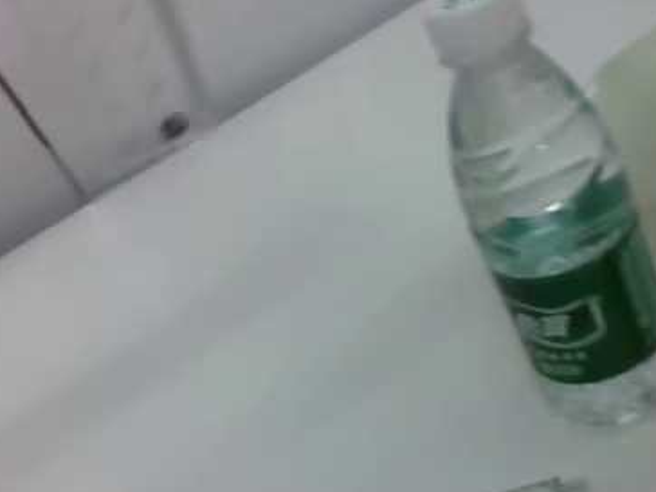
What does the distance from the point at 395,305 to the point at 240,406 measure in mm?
92

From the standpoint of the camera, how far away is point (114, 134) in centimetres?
84.3

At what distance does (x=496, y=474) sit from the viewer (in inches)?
16.79

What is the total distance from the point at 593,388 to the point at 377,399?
124 mm

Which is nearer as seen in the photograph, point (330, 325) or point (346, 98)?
point (330, 325)

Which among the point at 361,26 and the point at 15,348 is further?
the point at 361,26

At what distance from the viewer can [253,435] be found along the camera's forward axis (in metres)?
0.52

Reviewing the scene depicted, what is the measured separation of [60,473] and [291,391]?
127mm

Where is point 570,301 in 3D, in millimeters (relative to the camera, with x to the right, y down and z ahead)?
(86, 20, 381)

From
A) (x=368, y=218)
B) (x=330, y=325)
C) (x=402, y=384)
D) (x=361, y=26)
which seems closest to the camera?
(x=402, y=384)

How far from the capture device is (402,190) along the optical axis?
2.133 ft

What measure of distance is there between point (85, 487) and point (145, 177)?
335mm

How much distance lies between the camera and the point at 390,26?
877mm

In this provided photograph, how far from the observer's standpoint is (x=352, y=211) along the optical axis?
65.5 cm

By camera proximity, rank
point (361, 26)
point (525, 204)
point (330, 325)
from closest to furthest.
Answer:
point (525, 204) → point (330, 325) → point (361, 26)

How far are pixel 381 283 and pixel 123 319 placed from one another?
6.86 inches

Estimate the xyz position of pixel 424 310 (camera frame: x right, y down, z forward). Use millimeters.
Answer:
(48, 32, 541)

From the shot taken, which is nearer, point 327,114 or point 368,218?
point 368,218

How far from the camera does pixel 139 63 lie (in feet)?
2.72

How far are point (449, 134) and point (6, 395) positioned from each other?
37.2 centimetres

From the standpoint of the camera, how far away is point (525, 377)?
1.531ft

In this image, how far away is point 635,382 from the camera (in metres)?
0.40

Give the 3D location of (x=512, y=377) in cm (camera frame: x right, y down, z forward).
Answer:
(8.1, 5.8, 47.0)
